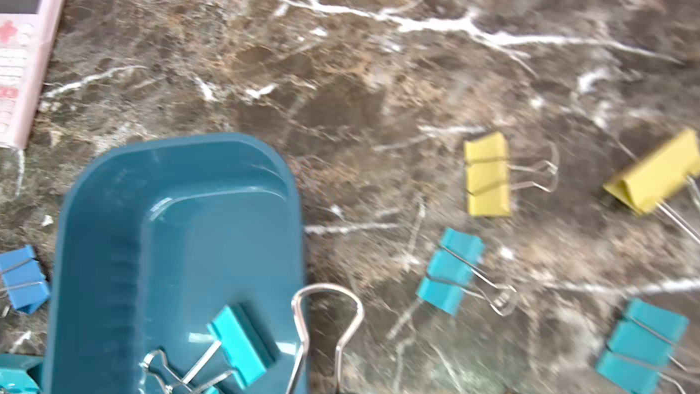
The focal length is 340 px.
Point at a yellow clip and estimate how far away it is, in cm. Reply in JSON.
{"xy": [650, 181], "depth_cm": 21.3}
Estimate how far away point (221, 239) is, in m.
0.269
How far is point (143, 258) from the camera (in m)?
0.270
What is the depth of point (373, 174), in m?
0.260
